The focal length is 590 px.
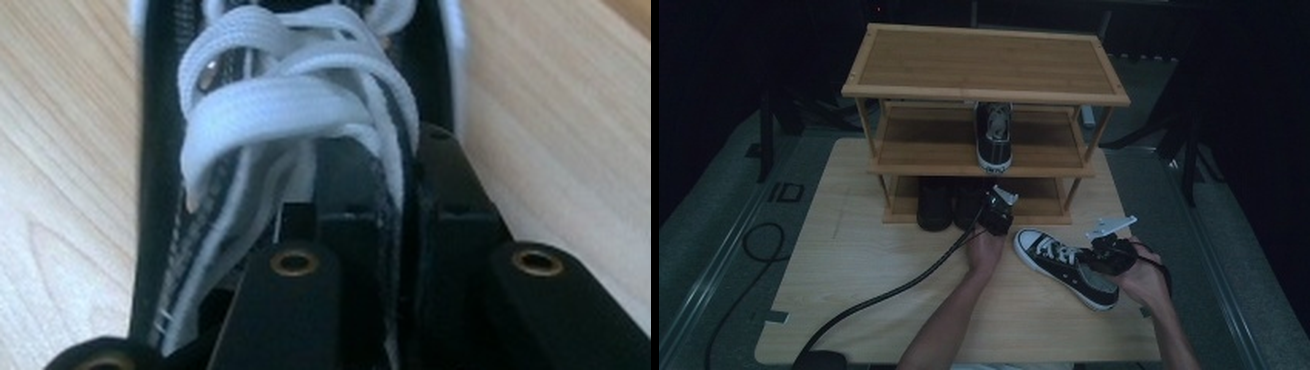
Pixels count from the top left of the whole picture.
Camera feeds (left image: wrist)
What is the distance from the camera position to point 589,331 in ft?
0.20

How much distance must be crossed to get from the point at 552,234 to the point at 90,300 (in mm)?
134

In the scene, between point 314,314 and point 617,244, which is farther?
point 617,244

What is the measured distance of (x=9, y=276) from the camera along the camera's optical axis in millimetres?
164

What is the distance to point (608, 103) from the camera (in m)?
0.19

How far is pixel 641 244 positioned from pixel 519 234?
3.7cm

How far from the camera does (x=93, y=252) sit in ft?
0.55

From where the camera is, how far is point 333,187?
0.285 feet

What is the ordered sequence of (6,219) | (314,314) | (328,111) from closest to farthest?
(314,314) < (328,111) < (6,219)

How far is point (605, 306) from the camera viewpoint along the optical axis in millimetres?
65

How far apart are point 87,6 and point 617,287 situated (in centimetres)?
18.3

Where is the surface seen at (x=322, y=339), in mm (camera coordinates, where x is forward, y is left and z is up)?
(61, 0, -16)

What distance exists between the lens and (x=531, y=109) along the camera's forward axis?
18.4cm

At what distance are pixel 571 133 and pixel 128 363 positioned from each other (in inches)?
6.28

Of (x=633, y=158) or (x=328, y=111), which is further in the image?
(x=633, y=158)

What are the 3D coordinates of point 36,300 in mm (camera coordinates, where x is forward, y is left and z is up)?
(163, 80, -32)

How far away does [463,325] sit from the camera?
81mm
